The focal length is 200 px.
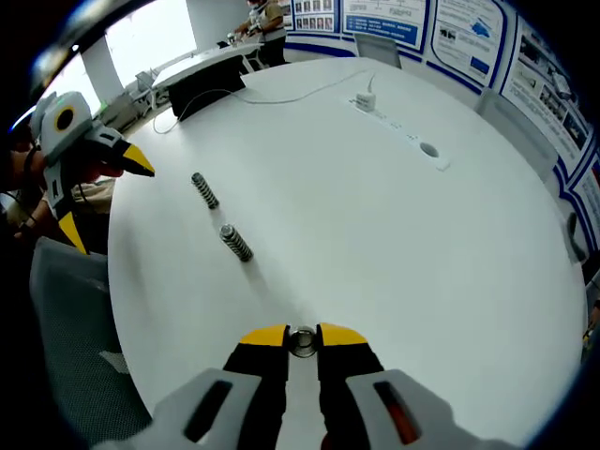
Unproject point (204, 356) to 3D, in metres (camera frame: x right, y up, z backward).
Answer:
(-0.102, -0.128, -0.155)

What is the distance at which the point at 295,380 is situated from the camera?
145 mm

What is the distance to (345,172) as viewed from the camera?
26.2 cm

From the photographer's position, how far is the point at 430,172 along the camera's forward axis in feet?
0.864

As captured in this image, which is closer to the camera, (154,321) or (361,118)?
(154,321)

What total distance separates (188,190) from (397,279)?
0.309 meters

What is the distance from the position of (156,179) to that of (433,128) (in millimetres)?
593

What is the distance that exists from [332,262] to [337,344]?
0.411 ft

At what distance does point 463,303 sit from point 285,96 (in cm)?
53.7

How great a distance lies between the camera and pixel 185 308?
0.179 meters

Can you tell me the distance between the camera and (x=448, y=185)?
0.250m

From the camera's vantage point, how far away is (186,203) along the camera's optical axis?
9.87 inches

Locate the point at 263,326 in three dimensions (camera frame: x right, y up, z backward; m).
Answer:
(-0.039, -0.091, -0.172)

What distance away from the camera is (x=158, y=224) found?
9.29 inches

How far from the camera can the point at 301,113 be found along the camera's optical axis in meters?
0.351

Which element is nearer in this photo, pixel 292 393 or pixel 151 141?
pixel 292 393

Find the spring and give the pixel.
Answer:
(302, 339)

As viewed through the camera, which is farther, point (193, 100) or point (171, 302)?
point (193, 100)
